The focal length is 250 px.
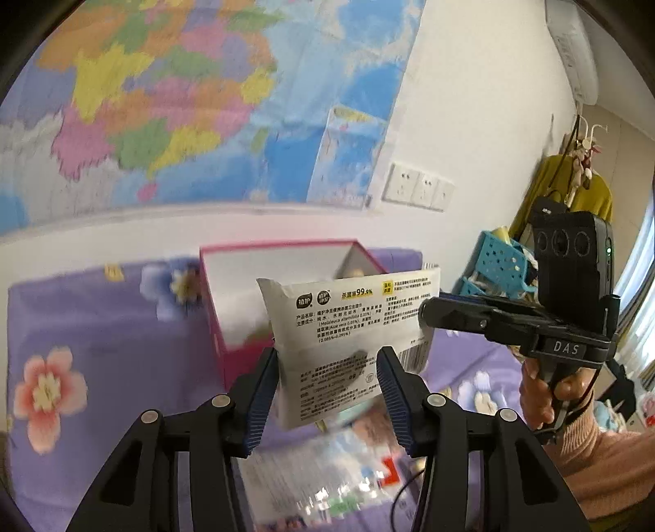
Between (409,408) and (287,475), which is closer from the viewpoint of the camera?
(409,408)

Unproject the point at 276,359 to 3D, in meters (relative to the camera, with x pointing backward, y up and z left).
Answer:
(-0.113, -0.034, 0.024)

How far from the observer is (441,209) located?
0.628 m

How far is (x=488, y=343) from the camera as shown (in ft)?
1.556

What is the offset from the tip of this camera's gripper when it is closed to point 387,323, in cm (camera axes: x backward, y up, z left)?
(-0.3, 1.5, -3.3)

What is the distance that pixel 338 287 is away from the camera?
4.56 inches

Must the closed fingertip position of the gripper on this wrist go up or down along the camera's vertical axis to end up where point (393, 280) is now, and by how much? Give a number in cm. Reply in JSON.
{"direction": "up", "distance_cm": 3.8}

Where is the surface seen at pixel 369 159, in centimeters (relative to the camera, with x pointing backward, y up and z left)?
(-44.1, 24.8, -7.9)

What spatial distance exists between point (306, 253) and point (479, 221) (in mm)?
707

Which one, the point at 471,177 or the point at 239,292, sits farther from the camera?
the point at 471,177

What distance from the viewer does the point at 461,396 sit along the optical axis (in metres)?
0.343

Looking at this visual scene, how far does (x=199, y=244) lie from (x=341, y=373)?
0.356 metres

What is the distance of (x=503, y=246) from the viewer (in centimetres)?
76.6

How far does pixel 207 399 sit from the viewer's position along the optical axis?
255 mm

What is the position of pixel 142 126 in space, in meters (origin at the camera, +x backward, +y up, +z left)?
(-0.222, 0.222, 0.257)

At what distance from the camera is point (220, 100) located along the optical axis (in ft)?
0.852

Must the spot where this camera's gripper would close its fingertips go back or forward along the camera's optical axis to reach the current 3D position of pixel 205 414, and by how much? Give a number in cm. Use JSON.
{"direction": "back", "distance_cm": 6.4}

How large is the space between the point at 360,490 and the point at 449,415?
8.48 inches

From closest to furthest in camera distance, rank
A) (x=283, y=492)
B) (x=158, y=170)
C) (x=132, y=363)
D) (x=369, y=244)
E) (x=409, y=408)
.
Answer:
(x=409, y=408), (x=283, y=492), (x=132, y=363), (x=158, y=170), (x=369, y=244)

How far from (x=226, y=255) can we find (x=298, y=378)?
0.281 meters

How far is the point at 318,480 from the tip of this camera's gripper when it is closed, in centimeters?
15.2

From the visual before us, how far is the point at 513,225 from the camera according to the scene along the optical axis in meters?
0.973

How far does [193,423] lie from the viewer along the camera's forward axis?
0.062 metres

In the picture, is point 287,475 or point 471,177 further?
point 471,177

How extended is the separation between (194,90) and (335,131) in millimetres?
244

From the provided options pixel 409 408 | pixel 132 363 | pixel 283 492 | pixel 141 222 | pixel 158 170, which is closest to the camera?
pixel 409 408

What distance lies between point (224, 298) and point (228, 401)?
34.0 cm
